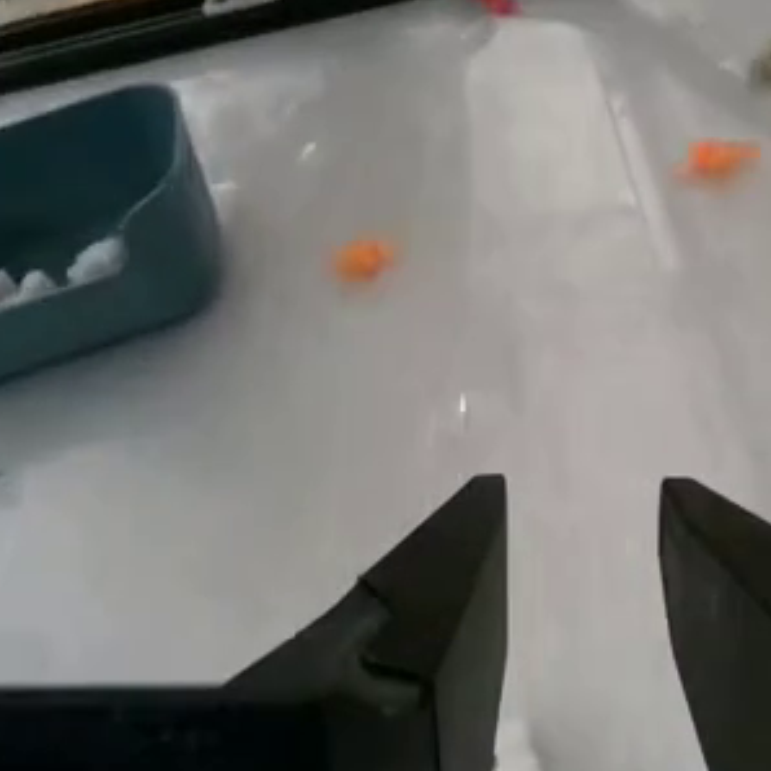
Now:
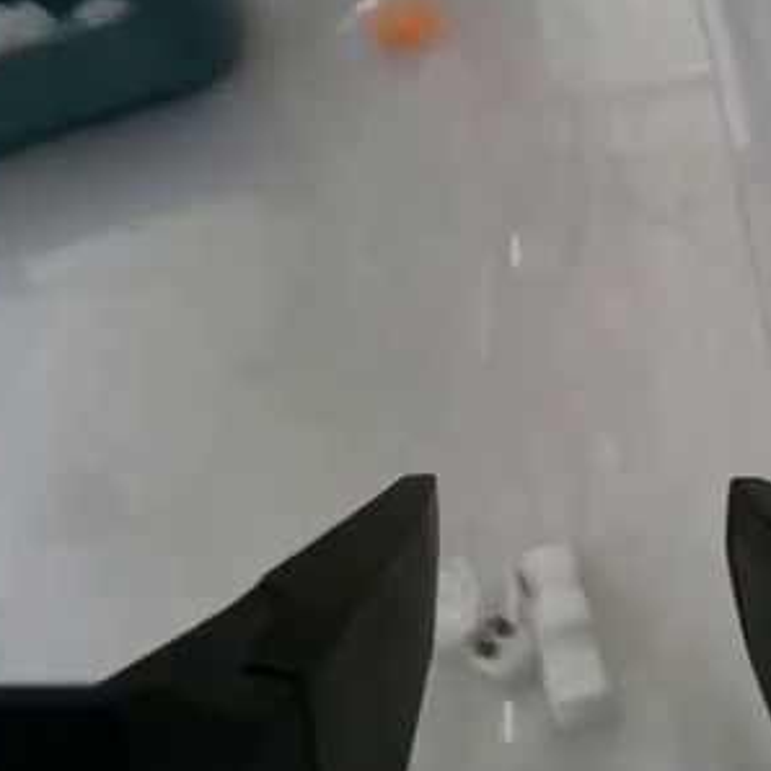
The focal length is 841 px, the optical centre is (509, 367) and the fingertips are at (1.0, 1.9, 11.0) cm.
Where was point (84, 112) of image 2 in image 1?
[86, 345]
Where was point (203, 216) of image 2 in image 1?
[192, 432]
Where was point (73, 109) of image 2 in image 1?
[77, 344]
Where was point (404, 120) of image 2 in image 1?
[364, 344]
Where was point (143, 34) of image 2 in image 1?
[143, 284]
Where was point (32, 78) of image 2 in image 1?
[46, 320]
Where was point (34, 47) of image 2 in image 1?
[50, 294]
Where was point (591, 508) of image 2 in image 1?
[540, 681]
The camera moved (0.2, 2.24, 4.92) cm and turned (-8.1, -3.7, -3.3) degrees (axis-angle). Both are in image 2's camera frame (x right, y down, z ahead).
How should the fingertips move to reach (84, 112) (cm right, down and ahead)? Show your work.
Match in image 1: (86, 345)
Lens distortion: small
Corrected for the turn = (86, 345) rotated by (8.1, 3.7, 3.3) degrees = (151, 205)
Disparity in y = 205 − 112 = 93 px
Pixels from centre = 205 − 367 = -162 px
Depth = (focal length × move down − pixels from centre × move ahead) ÷ disparity = (841 × 2.24 − (-162) × 4.92) ÷ 93 = (1883.84 − (-797.04)) ÷ 93 = 2680.88 ÷ 93 = 28.8 cm
Right of the camera ≈ -14.7 cm
Down from the camera ≈ -8.8 cm
Offset = (right, down, depth) − fingertips = (-14.7, -8.8, 28.8) − (1.0, 1.9, 11.0) = (-15.7, -10.7, 17.8) cm
If I closed now, would that point be between the fingertips? no
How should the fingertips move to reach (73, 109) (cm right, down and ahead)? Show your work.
Match in image 1: (77, 344)
Lens distortion: small
Corrected for the turn = (77, 344) rotated by (8.1, 3.7, 3.3) degrees = (143, 203)
Disparity in y = 203 − 109 = 94 px
Pixels from centre = 203 − 367 = -164 px
Depth = (focal length × move down − pixels from centre × move ahead) ÷ disparity = (841 × 2.24 − (-164) × 4.92) ÷ 94 = (1883.84 − (-806.88)) ÷ 94 = 2690.72 ÷ 94 = 28.6 cm
Right of the camera ≈ -15.0 cm
Down from the camera ≈ -8.8 cm
Offset = (right, down, depth) − fingertips = (-15.0, -8.8, 28.6) − (1.0, 1.9, 11.0) = (-16.0, -10.7, 17.6) cm
If I closed now, would that point be between the fingertips? no
